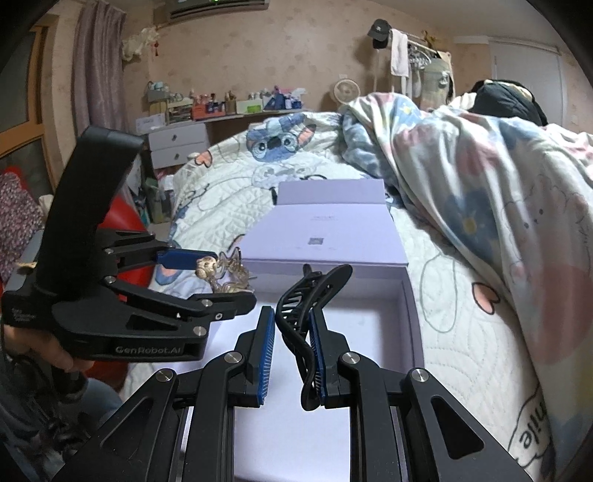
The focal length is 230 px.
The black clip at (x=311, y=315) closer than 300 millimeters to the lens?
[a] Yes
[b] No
[a] Yes

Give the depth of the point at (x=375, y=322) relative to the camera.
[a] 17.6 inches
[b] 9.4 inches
[b] 9.4 inches

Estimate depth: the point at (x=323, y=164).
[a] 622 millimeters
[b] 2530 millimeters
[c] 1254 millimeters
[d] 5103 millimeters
[a] 622 millimeters

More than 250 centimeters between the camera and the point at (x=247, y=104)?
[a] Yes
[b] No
[b] No

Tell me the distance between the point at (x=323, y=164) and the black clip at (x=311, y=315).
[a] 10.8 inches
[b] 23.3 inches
[b] 23.3 inches

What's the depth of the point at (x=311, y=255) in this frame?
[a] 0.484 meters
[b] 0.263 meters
[b] 0.263 meters

